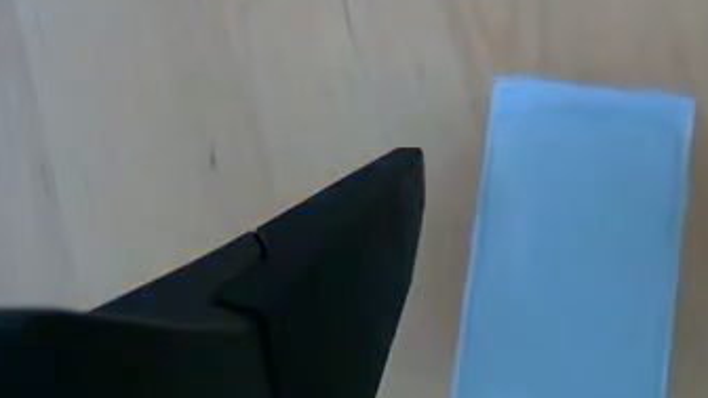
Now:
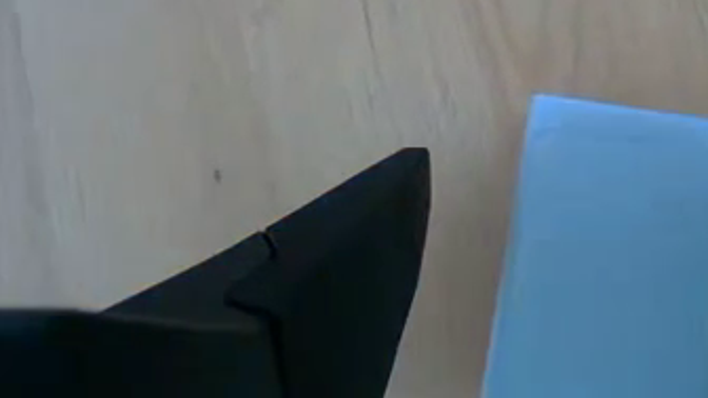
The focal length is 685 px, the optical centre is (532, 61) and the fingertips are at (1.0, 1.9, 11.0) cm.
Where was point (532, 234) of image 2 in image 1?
[498, 217]
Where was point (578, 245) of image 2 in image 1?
[540, 218]
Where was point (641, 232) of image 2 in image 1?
[598, 205]
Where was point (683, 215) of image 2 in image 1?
[637, 192]
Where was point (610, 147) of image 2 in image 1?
[567, 126]
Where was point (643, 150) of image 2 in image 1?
[598, 128]
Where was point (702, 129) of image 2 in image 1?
[655, 105]
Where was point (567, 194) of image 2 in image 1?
[529, 171]
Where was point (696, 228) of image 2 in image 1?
[647, 199]
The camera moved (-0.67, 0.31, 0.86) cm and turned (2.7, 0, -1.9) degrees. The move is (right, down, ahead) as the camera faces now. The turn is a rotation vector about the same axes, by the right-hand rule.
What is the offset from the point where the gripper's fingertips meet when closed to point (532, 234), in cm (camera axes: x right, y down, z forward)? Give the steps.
Same point in image 1: (498, 217)
Lens distortion: small
With the camera's turn undone = (498, 217) rotated by (-2.7, 0, 1.9) degrees = (492, 250)
Parallax in x = 492 − 532 = -40 px
Pixels from centre = 492 − 532 = -40 px
Depth = (focal length × move right − pixels from centre × move ahead) ÷ parallax = (685 × (-0.67) − (-40) × 0.86) ÷ (-40) = (-458.95 − (-34.4)) ÷ (-40) = -424.55 ÷ (-40) = 10.6 cm
Right of the camera = (x − centre x) × depth ÷ focal length = (532 − 532) × 10.6 ÷ 685 = 0.0 cm
Down from the camera = (y − centre y) × depth ÷ focal length = (234 − 61) × 10.6 ÷ 685 = 2.7 cm
Offset = (right, down, depth) − fingertips = (0.0, 2.7, 10.6) − (1.0, 1.9, 11.0) = (-1.0, 0.8, -0.4) cm
Between the fingers? yes
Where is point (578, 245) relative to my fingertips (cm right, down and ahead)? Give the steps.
Same point in image 1: (540, 218)
Lens distortion: small
With the camera's turn undone = (540, 218) rotated by (-2.7, 0, 1.9) degrees = (534, 253)
Parallax in x = 534 − 578 = -44 px
Pixels from centre = 534 − 532 = 2 px
Depth = (focal length × move right − pixels from centre × move ahead) ÷ parallax = (685 × (-0.67) − 2 × 0.86) ÷ (-44) = (-458.95 − 1.72) ÷ (-44) = -460.67 ÷ (-44) = 10.5 cm
Right of the camera = (x − centre x) × depth ÷ focal length = (578 − 532) × 10.5 ÷ 685 = 0.7 cm
Down from the camera = (y − centre y) × depth ÷ focal length = (245 − 61) × 10.5 ÷ 685 = 2.8 cm
Offset = (right, down, depth) − fingertips = (0.7, 2.8, 10.5) − (1.0, 1.9, 11.0) = (-0.3, 0.9, -0.5) cm
Between the fingers? yes
